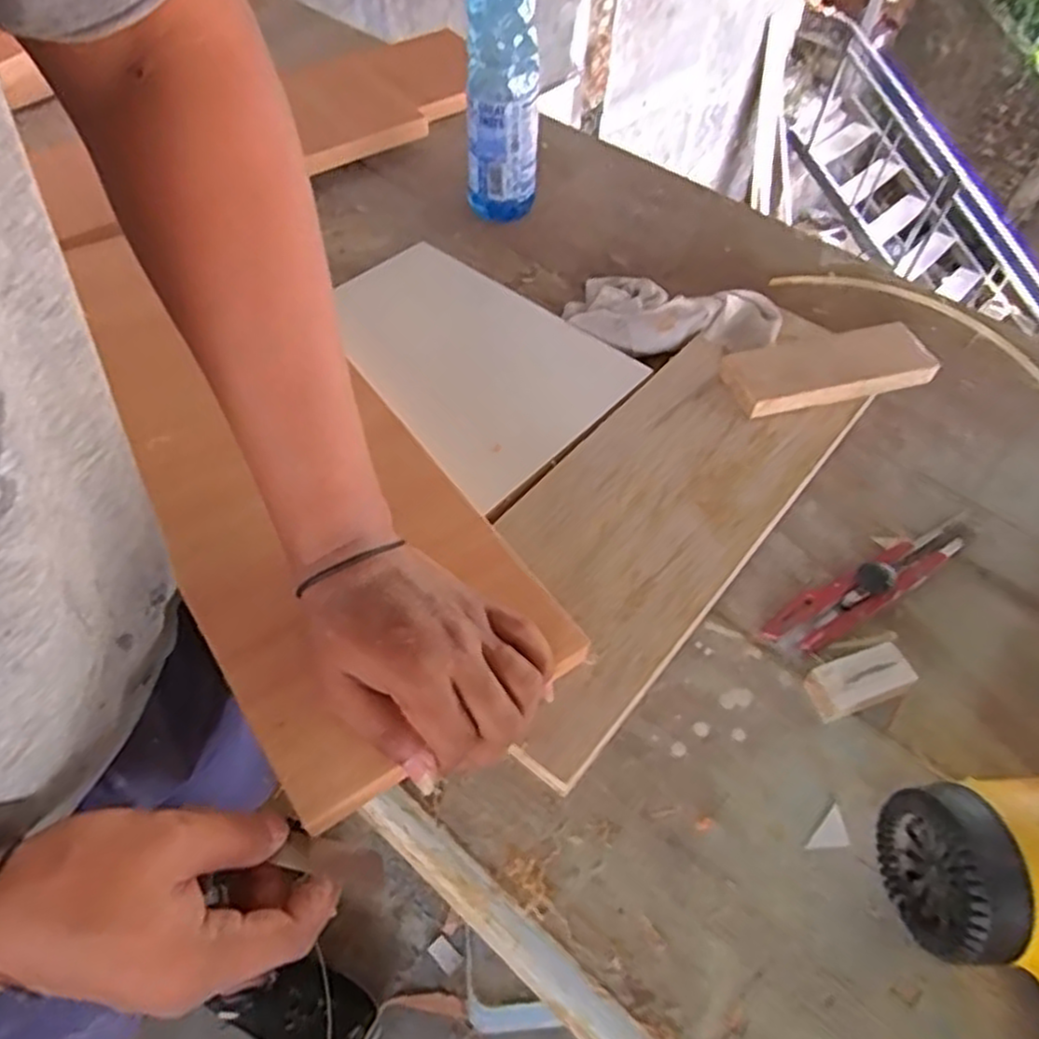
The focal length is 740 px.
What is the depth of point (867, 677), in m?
0.408
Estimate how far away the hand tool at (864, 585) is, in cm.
46.0
